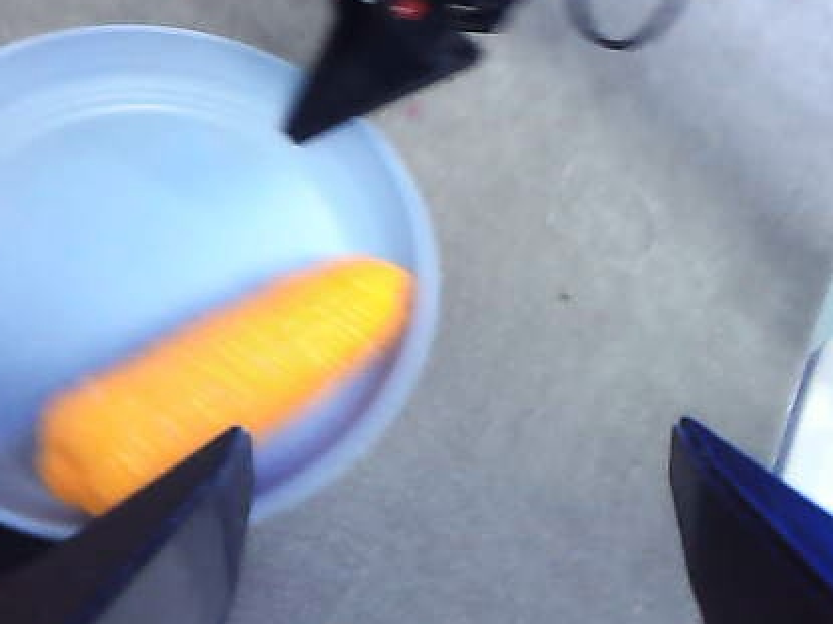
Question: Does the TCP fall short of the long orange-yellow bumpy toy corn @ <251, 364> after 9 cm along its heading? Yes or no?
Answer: yes

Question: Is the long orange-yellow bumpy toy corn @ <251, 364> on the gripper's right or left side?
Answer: It's left for the long orange-yellow bumpy toy corn @ <251, 364>.

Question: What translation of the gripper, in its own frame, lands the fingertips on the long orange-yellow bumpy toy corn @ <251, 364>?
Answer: The TCP reaches the long orange-yellow bumpy toy corn @ <251, 364> after a tool-frame translation of 8.2 cm to the left, 9.9 cm down and 20.2 cm forward.

